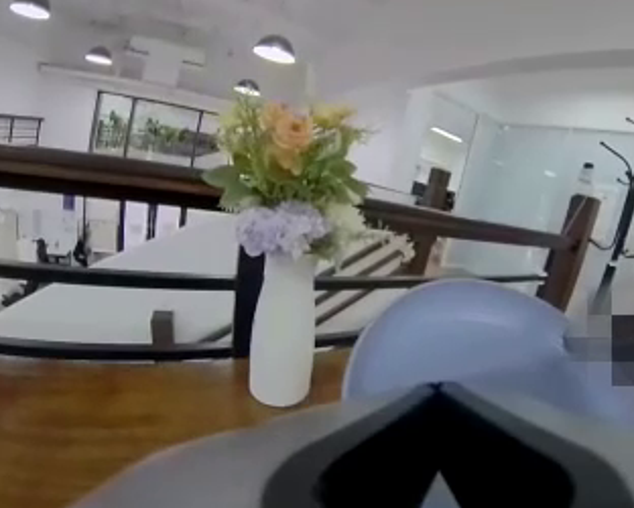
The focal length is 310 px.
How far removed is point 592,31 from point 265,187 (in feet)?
6.852

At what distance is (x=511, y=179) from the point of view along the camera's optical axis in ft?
11.304

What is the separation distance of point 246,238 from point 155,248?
1989 mm

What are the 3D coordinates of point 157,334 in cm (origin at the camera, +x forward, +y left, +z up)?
(207.6, 108.1, -52.5)

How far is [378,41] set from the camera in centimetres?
329.1

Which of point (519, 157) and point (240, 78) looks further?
point (240, 78)

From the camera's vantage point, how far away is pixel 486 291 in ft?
0.829

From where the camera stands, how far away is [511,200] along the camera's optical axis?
3.431 meters

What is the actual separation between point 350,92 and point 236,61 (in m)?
3.022

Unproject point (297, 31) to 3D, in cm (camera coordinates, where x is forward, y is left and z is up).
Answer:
(457.5, 55.3, 366.2)

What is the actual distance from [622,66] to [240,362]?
227.4 cm

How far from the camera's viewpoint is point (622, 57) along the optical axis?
92.0cm

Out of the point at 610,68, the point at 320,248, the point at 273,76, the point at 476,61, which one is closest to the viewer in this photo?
the point at 320,248

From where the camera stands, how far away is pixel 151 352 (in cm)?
69.8

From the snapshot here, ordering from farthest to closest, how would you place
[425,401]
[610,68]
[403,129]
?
[403,129], [610,68], [425,401]

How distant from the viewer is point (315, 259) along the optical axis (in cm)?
40.4

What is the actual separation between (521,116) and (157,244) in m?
4.230

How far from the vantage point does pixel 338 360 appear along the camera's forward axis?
57.9 centimetres

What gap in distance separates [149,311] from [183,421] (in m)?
2.068

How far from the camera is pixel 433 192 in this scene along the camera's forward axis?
247.4 centimetres

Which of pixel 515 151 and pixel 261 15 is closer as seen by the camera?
pixel 515 151

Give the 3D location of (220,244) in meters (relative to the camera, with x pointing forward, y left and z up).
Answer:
(2.181, 0.660, 0.059)

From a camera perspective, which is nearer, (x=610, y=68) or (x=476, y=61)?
(x=610, y=68)
